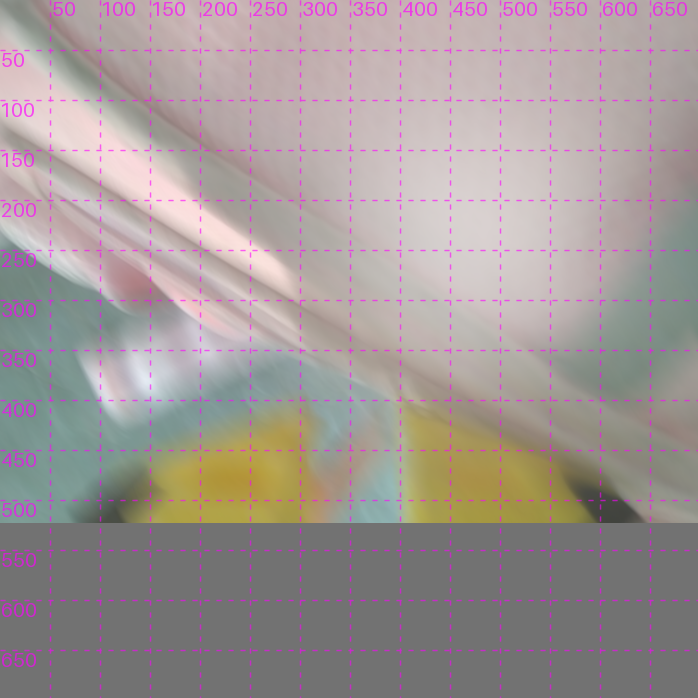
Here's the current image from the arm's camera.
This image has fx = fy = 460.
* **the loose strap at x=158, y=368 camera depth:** 17 cm
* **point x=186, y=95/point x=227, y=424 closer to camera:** point x=186, y=95
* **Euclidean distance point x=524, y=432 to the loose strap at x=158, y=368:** 14 cm
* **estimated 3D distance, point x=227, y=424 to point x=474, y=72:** 15 cm
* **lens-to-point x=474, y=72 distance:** 6 cm
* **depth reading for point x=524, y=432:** 7 cm
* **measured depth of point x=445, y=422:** 8 cm
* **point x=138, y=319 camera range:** 18 cm
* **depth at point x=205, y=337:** 17 cm
